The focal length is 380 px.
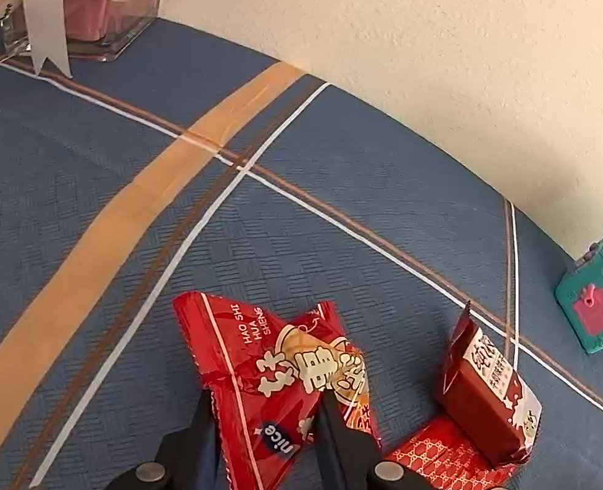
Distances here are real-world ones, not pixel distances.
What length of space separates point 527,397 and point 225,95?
266mm

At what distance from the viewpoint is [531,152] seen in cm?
29.0

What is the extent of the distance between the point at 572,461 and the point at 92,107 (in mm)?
402

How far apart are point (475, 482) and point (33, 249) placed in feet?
0.785

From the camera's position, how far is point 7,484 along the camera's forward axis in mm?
87

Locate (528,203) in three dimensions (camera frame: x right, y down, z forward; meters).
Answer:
(0.220, -0.048, 0.320)

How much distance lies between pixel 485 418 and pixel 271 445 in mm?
108

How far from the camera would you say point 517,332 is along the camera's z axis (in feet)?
0.732

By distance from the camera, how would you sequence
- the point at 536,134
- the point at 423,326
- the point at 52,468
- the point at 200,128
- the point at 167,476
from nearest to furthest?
the point at 167,476, the point at 52,468, the point at 423,326, the point at 200,128, the point at 536,134

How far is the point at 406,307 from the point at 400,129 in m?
0.176

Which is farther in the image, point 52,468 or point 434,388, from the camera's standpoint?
point 434,388

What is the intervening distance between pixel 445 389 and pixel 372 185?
0.459 feet

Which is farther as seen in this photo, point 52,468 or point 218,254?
point 218,254

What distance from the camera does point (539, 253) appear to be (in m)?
0.296

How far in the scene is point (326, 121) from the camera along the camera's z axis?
273mm

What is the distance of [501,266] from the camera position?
256 millimetres

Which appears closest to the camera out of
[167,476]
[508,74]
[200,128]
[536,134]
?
[167,476]

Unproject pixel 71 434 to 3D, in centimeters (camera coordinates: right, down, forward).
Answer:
(-8.6, 6.9, 11.0)

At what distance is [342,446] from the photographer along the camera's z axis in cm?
8.5

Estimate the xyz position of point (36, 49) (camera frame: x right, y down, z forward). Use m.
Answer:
(-0.165, -0.138, 0.179)

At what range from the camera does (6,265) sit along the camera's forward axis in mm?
135

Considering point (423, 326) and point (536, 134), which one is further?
point (536, 134)

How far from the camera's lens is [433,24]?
25.3 centimetres
